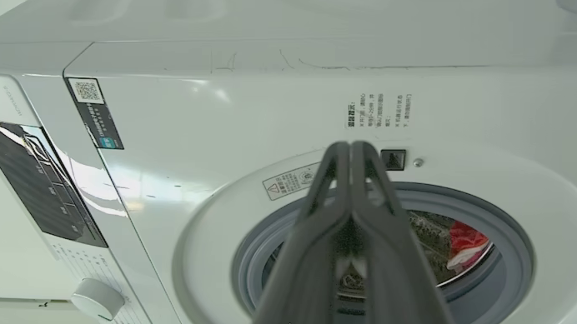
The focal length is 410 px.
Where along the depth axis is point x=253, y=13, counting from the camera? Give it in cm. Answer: 36.3 cm
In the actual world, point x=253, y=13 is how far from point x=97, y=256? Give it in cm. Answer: 29.9 cm
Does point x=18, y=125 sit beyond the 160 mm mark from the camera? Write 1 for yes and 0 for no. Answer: 1
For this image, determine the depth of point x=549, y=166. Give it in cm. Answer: 30.8 cm
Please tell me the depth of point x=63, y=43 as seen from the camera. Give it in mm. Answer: 339 mm
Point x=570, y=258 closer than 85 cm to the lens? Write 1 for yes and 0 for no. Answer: 1
